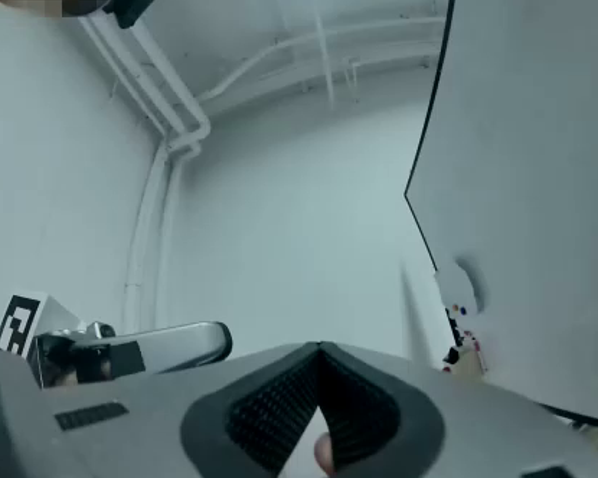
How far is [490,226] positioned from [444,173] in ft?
0.84

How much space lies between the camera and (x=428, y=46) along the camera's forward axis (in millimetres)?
1650

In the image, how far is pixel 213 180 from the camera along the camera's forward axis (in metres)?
2.05

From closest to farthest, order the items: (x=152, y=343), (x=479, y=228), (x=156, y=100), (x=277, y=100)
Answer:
(x=152, y=343) → (x=479, y=228) → (x=156, y=100) → (x=277, y=100)

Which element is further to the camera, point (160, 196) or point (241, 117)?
point (241, 117)

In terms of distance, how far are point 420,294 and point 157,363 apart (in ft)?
4.26

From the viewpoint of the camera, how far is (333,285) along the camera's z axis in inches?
51.40

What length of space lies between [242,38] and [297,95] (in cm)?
91.3

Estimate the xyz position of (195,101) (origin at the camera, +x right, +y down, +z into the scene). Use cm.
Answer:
(-87.8, -113.7, 155.6)

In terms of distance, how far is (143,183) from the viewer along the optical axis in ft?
4.89

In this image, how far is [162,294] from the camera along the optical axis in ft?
4.19

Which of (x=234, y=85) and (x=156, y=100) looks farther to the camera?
(x=234, y=85)

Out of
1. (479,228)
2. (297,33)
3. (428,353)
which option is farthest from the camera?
(297,33)

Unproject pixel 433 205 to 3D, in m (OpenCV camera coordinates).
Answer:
(0.524, -0.133, 0.759)

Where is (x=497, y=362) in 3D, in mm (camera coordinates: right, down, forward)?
(599, 383, 460)

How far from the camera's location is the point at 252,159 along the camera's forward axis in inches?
79.64

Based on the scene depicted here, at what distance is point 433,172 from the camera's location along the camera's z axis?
69.7cm

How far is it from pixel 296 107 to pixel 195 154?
1228mm

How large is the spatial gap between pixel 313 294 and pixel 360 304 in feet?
0.97

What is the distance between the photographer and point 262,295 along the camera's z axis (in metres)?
1.41

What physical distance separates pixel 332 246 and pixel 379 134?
1.15 m

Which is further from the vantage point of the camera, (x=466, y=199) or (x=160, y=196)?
(x=160, y=196)

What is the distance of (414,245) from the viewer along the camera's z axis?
1.25 m
